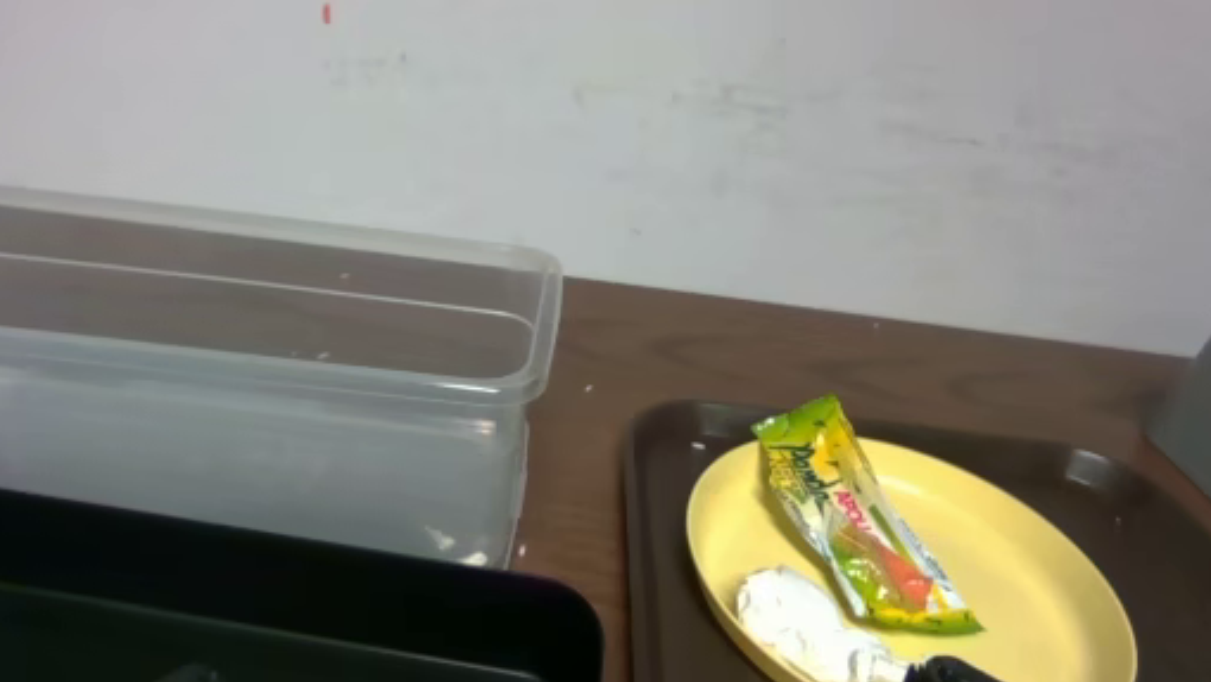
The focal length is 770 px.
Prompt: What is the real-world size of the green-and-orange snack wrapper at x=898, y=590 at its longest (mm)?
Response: 121 mm.

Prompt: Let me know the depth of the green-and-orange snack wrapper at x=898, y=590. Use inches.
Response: 12.7 in.

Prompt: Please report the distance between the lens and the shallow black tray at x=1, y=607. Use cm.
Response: 28.4 cm.

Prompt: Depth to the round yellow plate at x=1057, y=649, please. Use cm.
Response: 31.9 cm.

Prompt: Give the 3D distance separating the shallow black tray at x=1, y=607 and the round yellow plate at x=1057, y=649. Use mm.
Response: 418 mm.

